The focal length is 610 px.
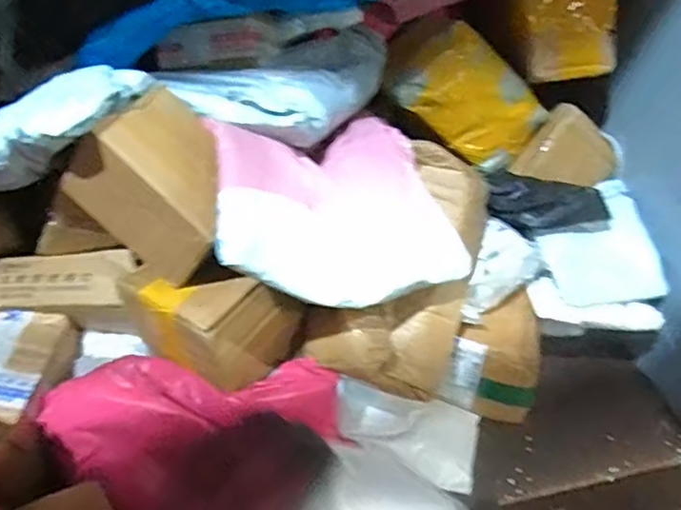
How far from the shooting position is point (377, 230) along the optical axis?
1.973ft

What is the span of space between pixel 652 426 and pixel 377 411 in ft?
1.156

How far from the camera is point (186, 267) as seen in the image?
545 millimetres

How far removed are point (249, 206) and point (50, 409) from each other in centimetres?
33.2

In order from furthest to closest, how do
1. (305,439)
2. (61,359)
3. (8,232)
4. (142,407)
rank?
(8,232) > (61,359) > (142,407) > (305,439)

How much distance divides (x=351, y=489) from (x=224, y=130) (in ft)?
1.166

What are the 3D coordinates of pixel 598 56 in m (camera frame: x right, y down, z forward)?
(0.312, -0.240, 0.732)

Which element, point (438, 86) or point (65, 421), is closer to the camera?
point (65, 421)

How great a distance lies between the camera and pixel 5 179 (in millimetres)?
568

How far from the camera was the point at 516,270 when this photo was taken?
71.2cm

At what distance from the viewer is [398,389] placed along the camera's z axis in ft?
2.099

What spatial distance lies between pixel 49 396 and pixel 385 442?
0.373m

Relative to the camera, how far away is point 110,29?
619 millimetres

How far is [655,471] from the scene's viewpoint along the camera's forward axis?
0.702m

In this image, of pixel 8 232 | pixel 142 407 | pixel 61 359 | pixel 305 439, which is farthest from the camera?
pixel 8 232

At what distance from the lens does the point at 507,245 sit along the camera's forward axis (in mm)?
714

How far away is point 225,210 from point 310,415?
0.780 feet

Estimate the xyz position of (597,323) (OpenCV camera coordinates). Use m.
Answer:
(0.304, 0.082, 0.715)

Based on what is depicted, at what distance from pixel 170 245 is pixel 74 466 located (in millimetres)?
276

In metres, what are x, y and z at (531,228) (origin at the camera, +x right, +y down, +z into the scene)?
(0.242, -0.033, 0.764)

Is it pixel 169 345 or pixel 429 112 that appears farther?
pixel 429 112

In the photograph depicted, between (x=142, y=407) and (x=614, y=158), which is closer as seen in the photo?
(x=142, y=407)

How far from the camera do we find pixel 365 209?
610 mm
